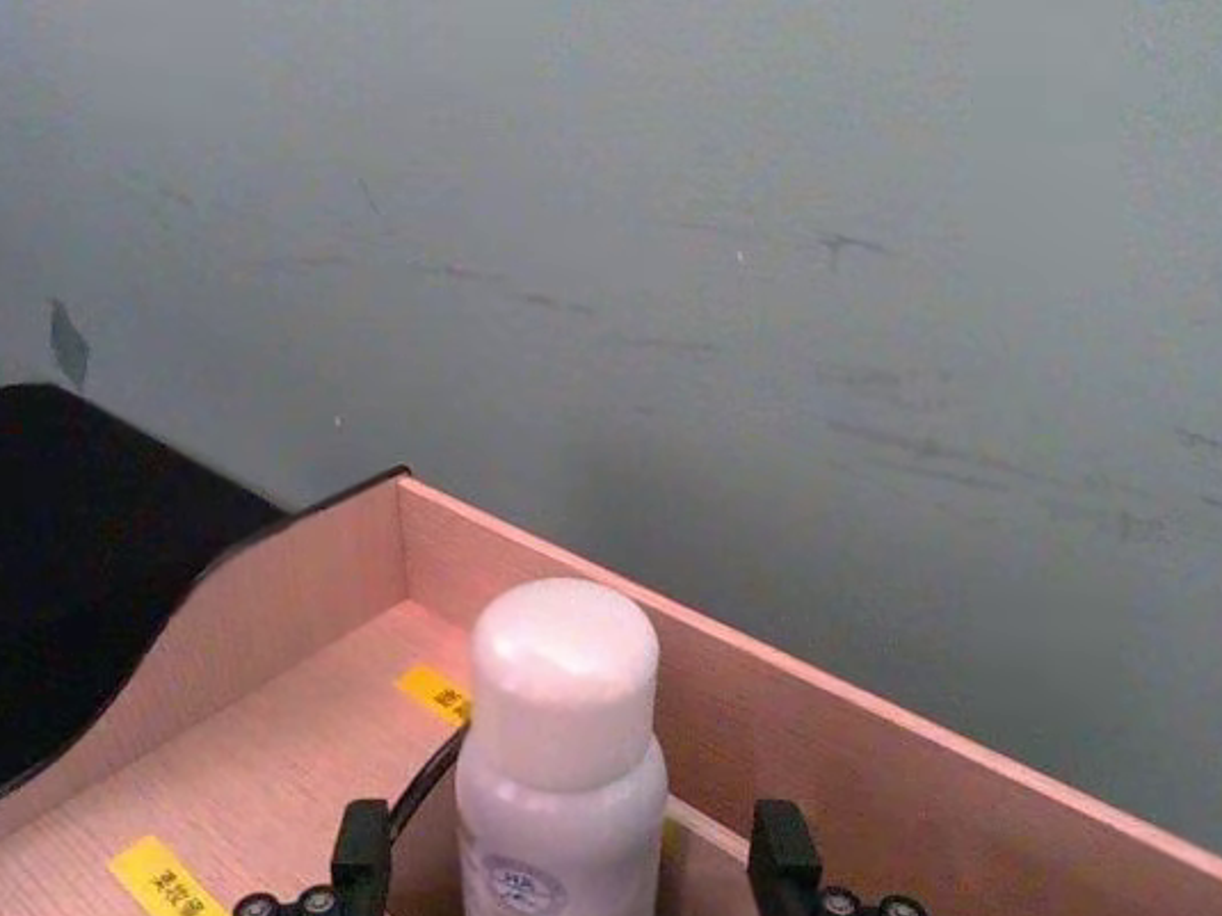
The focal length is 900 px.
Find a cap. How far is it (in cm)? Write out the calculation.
Pixel: (563, 645)
Edges: (564, 579), (564, 789)
Apparent size = 789 - 579 = 210 px
Real size ≈ 3.9 cm
Distance from the camera = focal length · real size / apparent size = 900 · 3.9 / 210 = 16.7 cm
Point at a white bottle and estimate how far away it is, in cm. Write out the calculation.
Pixel: (563, 770)
Edges: (457, 793), (665, 793)
Apparent size = 665 - 457 = 208 px
Real size ≈ 4.1 cm
Distance from the camera = focal length · real size / apparent size = 900 · 4.1 / 208 = 17.7 cm
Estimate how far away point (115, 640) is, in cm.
47.2
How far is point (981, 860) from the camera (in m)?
0.221
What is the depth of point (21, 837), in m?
0.260
